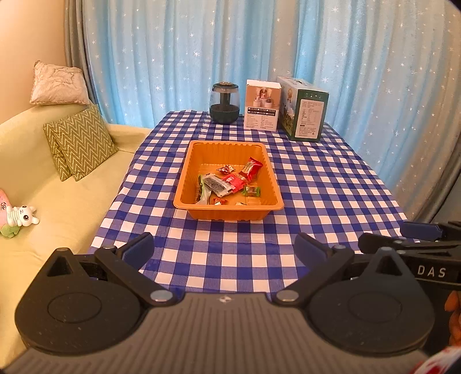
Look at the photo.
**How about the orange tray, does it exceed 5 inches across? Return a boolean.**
True

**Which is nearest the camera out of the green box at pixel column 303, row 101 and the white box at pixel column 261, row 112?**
The green box

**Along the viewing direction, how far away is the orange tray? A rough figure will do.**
24 inches

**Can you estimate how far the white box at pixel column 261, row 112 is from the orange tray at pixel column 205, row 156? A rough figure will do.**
13 inches

